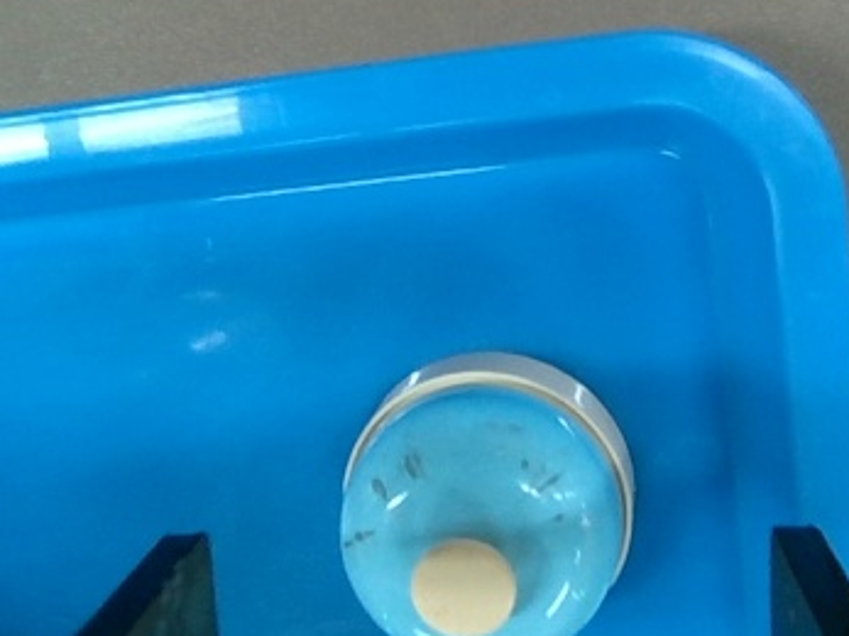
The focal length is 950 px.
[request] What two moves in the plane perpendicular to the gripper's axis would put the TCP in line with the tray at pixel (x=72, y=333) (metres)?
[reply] left 0.103, then up 0.021
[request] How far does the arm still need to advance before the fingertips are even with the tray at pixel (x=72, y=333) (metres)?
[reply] 0.064
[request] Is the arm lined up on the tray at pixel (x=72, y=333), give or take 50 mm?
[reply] no
